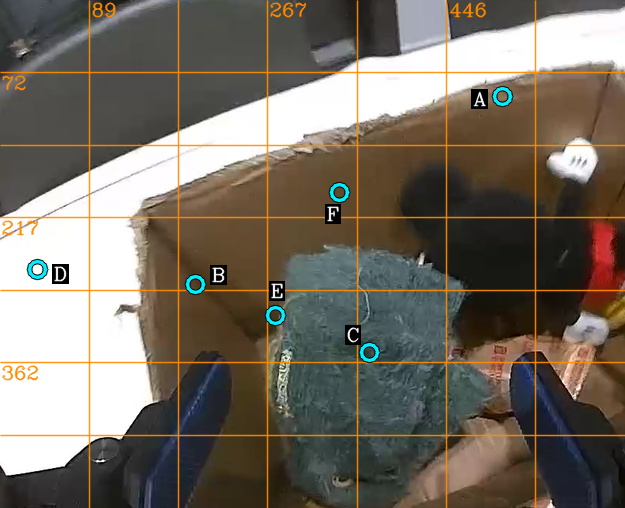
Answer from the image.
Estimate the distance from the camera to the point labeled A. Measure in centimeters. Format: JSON {"answer_cm": 17.7}
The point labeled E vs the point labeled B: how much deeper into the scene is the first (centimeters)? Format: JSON {"answer_cm": 5.9}
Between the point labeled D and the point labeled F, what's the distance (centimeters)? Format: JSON {"answer_cm": 33.2}
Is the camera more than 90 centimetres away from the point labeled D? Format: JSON {"answer": false}
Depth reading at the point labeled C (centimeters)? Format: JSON {"answer_cm": 17.9}
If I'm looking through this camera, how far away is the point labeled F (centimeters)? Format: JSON {"answer_cm": 20.0}
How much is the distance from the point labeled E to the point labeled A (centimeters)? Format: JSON {"answer_cm": 17.4}
